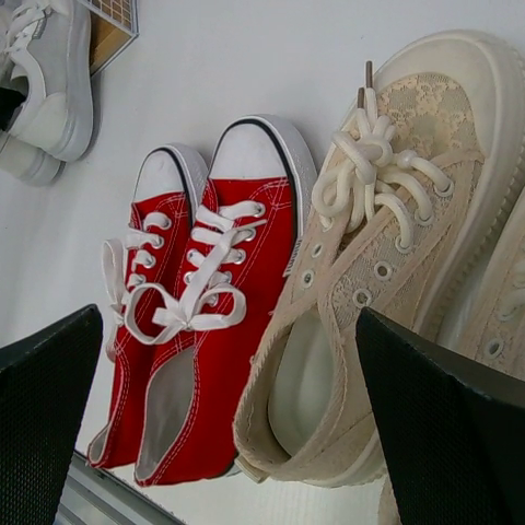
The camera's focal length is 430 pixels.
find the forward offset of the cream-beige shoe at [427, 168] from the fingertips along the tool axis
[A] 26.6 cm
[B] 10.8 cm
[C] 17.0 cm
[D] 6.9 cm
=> [D] 6.9 cm
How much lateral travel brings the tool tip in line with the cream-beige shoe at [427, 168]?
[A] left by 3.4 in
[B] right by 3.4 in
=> [B] right by 3.4 in
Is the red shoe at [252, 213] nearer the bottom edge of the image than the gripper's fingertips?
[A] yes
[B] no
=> [B] no
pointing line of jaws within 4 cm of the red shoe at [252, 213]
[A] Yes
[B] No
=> [B] No
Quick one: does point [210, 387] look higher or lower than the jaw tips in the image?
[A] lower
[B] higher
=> [A] lower
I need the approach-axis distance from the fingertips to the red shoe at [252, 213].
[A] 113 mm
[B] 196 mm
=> [A] 113 mm
